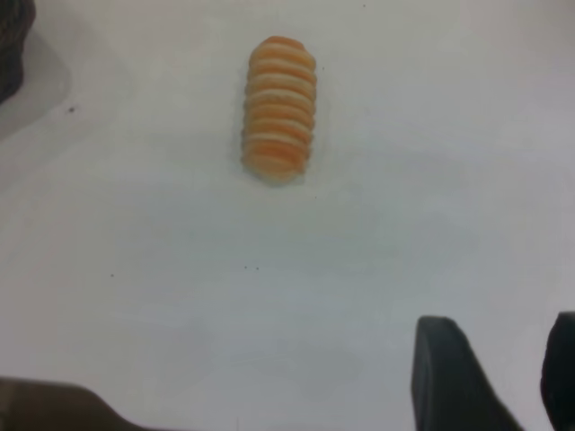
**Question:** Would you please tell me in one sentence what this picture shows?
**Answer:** An orange-brown, ridged object that looks like a bread roll or pastry lies on a pale surface, with dark gripper fingers at the lower right and parts of other dark objects at the left edge.

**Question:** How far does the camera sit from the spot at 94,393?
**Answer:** 394 millimetres.

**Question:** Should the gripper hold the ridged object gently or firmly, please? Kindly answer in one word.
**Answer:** Gently

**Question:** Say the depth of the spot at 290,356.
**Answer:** 414 millimetres.

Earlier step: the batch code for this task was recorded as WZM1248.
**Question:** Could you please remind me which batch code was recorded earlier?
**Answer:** The batch code was WZM1248.

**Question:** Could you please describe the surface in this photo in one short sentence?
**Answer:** It is a plain, pale surface with a few small dark specks on it.

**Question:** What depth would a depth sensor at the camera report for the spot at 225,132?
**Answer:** 503 millimetres.

